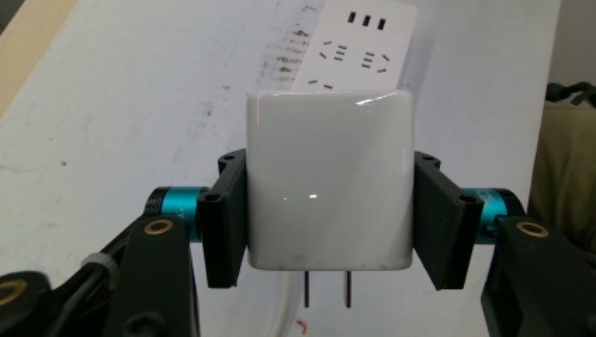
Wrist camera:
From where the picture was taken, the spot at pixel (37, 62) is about 0.330 meters away.
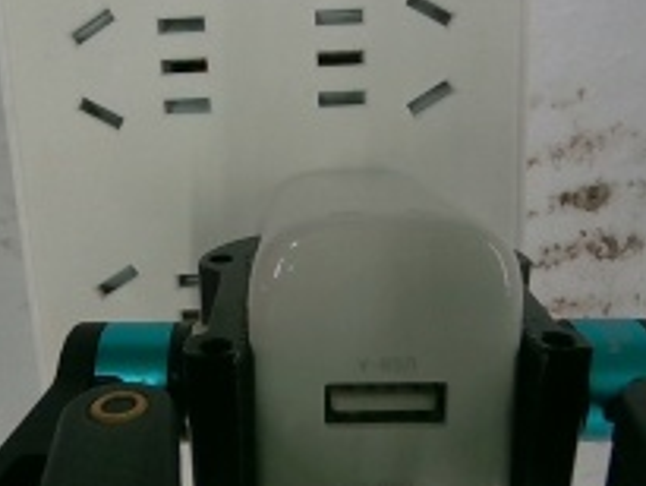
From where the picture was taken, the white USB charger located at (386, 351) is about 0.078 meters away.
